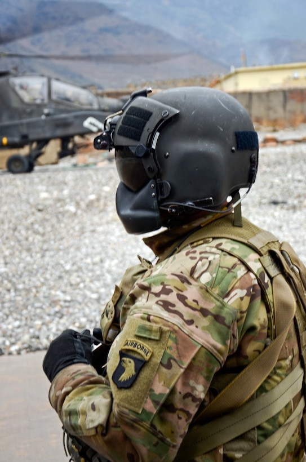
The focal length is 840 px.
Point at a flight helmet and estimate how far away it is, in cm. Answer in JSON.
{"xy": [180, 155], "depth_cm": 162.9}
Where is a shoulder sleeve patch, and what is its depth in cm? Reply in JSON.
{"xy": [135, 361], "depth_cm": 142.7}
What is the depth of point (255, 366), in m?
1.503
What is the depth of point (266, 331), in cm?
151.4
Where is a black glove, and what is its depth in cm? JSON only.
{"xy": [67, 352], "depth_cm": 164.3}
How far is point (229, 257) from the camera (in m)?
1.516
